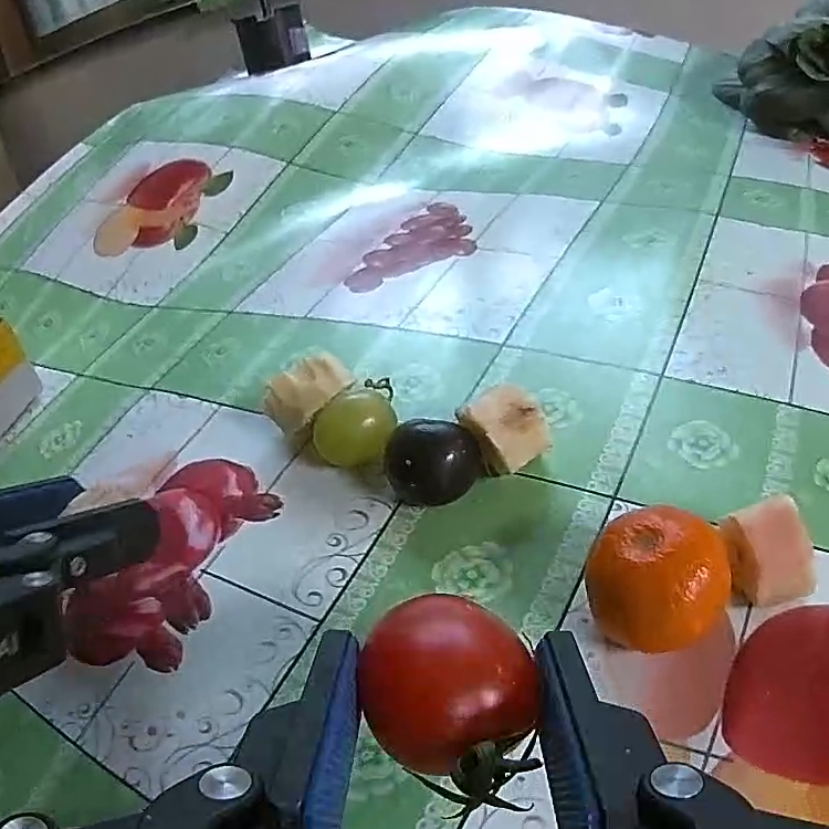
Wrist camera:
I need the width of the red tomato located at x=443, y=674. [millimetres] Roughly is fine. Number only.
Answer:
30
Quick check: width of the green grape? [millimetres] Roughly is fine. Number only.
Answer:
28
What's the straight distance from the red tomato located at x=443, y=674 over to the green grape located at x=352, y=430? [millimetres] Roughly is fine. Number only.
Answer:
120
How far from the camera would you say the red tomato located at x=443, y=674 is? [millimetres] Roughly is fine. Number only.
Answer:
107
